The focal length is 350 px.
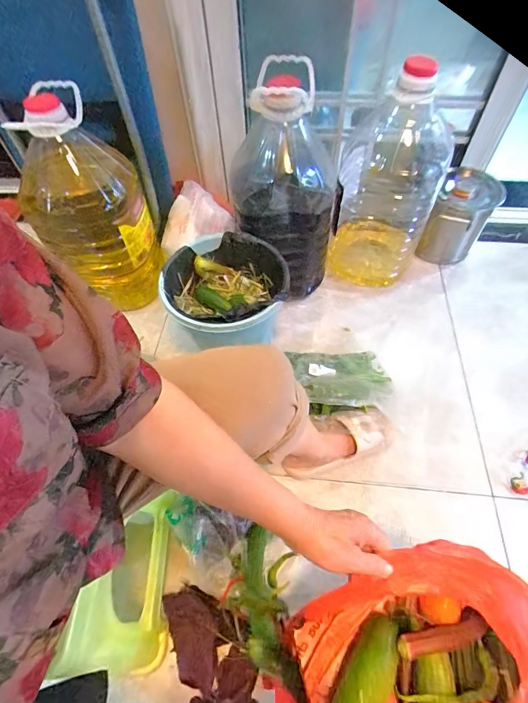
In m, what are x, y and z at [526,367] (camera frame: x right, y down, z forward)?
(0.656, 0.041, 0.885)

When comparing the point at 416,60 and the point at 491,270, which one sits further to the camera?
the point at 491,270

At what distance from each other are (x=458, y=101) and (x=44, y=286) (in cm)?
106.1

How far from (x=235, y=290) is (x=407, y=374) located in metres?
0.470

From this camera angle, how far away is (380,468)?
769mm

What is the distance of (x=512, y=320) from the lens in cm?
95.2

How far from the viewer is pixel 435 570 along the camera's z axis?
389 millimetres

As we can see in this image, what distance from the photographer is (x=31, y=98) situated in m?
0.743

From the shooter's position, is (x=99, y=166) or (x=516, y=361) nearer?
(x=99, y=166)

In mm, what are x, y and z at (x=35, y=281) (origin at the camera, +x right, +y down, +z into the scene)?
(-146, -45, 227)

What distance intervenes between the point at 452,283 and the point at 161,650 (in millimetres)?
1095

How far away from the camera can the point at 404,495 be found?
2.418ft

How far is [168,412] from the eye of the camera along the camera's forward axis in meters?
0.324

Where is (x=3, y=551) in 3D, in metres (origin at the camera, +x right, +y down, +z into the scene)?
(-0.154, 0.118, 0.209)

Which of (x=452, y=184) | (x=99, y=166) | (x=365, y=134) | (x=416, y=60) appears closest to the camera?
(x=416, y=60)

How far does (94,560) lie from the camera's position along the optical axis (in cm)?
35.7

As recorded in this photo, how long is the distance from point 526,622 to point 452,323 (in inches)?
28.76

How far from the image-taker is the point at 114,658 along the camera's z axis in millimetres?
481

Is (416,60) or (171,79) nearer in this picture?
(416,60)

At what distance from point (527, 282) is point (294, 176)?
29.36 inches

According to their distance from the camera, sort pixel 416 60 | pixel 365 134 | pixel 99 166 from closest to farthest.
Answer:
pixel 416 60 < pixel 99 166 < pixel 365 134

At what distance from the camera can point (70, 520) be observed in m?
0.278

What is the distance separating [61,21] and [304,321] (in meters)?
0.886
